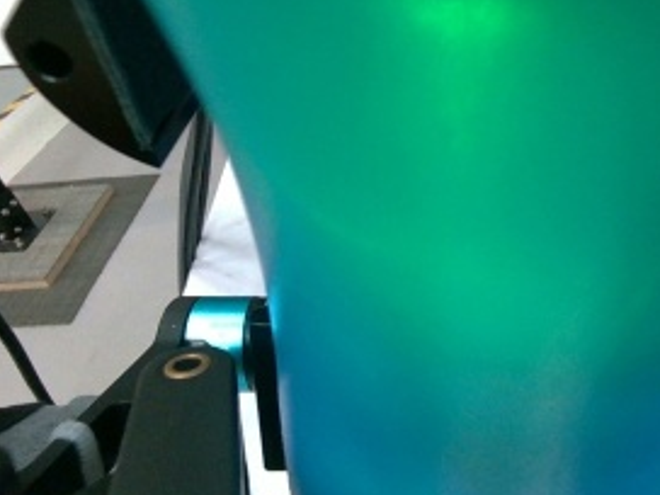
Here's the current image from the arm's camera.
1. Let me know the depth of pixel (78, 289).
~56.8 in
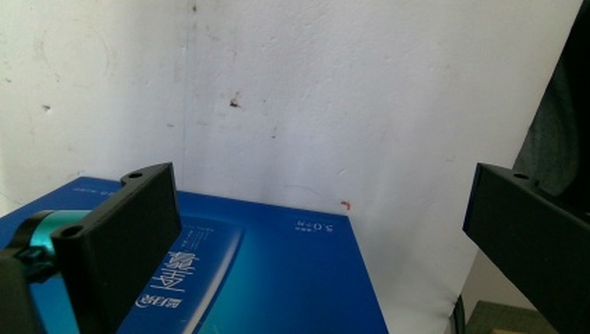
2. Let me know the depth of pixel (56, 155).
~10.3 in
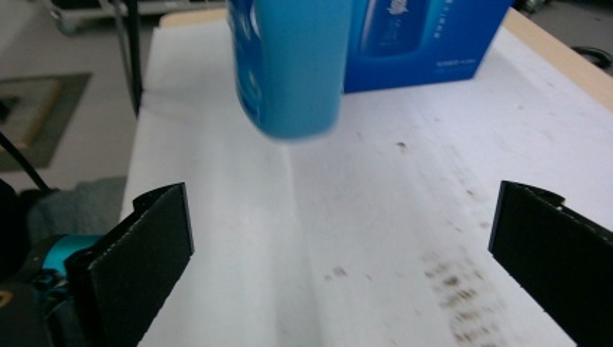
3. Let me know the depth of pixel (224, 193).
~10.7 in
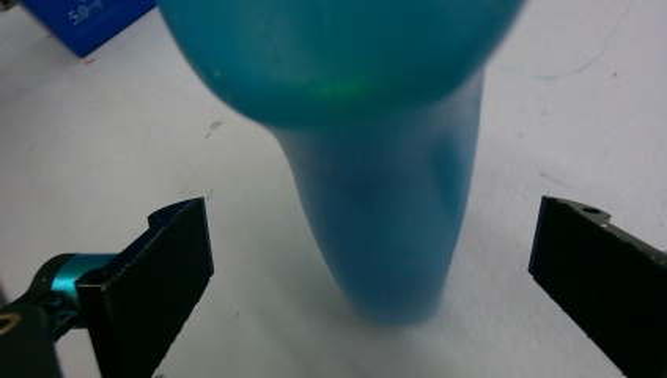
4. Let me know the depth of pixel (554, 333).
~5.6 in
